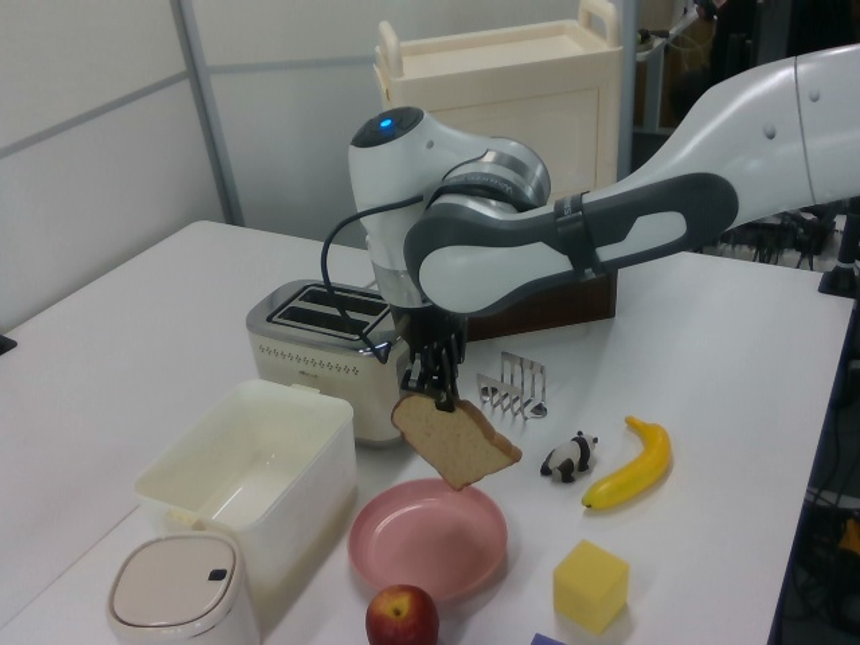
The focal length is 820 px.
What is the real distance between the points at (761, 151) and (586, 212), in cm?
12.7
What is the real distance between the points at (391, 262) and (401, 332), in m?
0.102
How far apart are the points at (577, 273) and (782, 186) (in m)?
0.158
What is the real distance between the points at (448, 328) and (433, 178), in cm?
17.5
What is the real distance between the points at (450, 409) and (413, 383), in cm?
10.2
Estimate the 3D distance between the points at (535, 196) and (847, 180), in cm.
23.9
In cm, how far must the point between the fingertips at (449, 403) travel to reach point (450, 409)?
1.3
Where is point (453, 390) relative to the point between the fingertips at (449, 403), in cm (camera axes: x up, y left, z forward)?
1.7, -0.4, -1.4
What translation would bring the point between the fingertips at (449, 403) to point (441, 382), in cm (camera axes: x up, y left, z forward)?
2.9, 1.0, -5.0
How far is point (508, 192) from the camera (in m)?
0.674
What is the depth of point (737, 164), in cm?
58.0
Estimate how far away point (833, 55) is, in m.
0.571
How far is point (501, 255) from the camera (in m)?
0.630
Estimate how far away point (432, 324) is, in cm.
82.3
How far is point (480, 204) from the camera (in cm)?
65.2
